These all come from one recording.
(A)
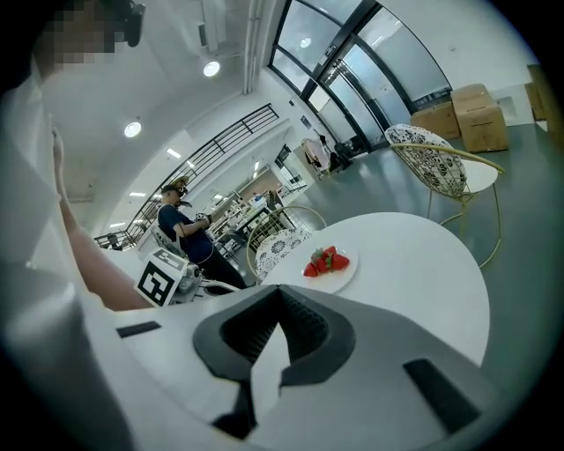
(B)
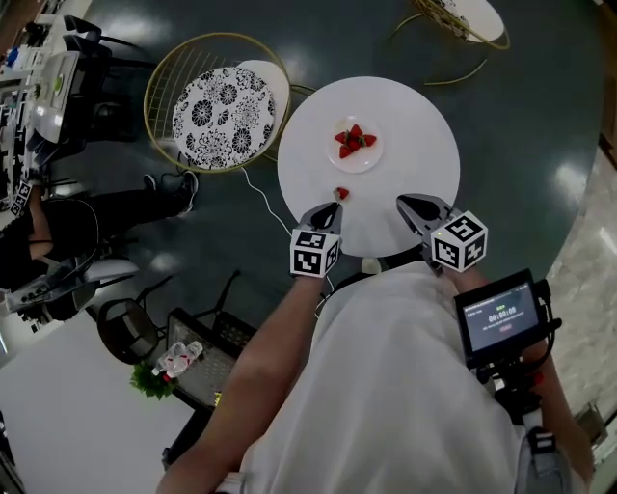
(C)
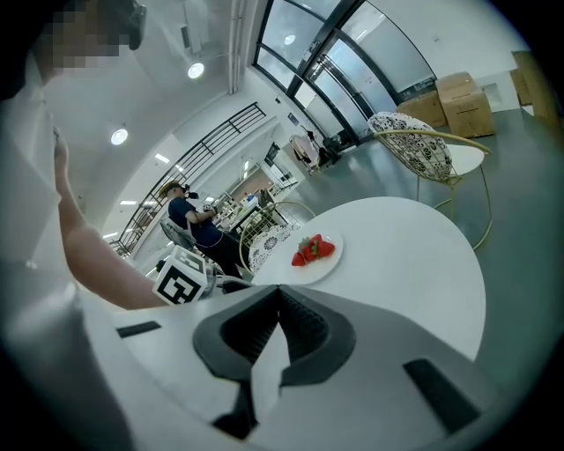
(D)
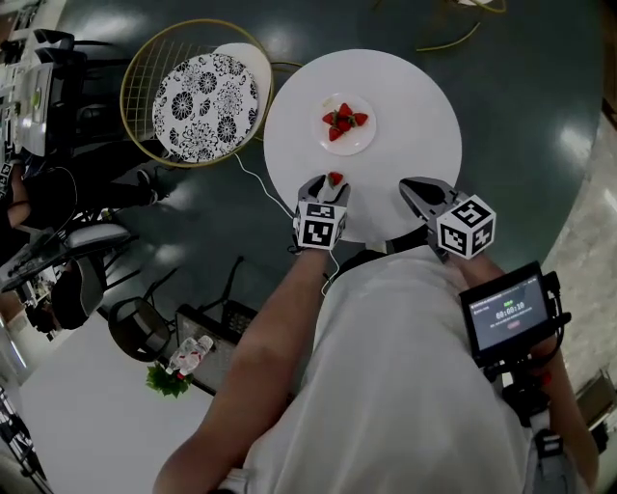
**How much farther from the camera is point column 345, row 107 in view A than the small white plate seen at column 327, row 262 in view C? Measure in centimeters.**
248 centimeters

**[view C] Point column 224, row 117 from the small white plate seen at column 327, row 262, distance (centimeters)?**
584 centimeters

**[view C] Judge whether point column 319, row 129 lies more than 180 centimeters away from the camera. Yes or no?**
yes

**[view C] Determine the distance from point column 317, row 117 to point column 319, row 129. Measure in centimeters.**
39 centimeters

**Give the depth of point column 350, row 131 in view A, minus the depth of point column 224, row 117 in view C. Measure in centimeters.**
-72 centimeters

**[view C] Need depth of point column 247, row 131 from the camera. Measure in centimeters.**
405 centimeters

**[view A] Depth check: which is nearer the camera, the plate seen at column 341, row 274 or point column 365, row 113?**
the plate seen at column 341, row 274

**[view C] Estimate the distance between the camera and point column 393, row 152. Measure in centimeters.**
50 centimeters

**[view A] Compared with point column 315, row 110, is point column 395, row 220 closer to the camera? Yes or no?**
yes

